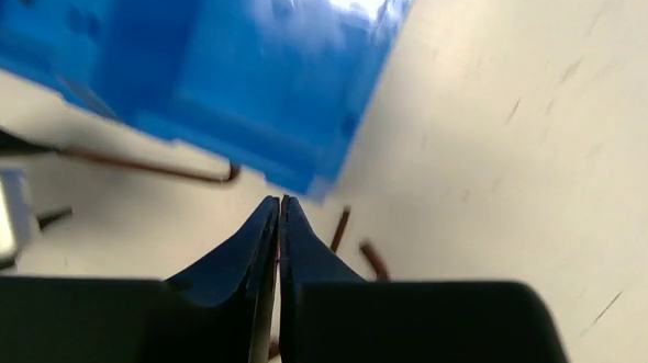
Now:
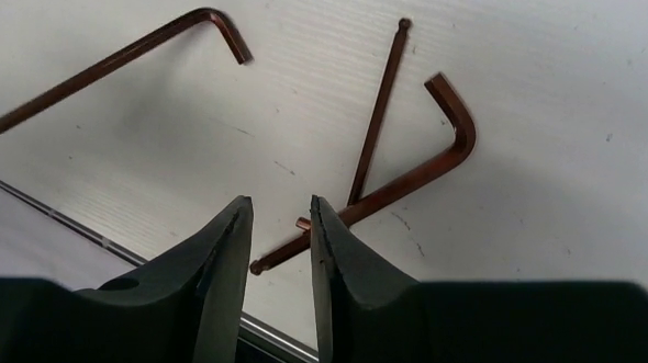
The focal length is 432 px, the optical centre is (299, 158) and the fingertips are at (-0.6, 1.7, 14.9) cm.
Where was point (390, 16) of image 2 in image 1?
[337, 208]
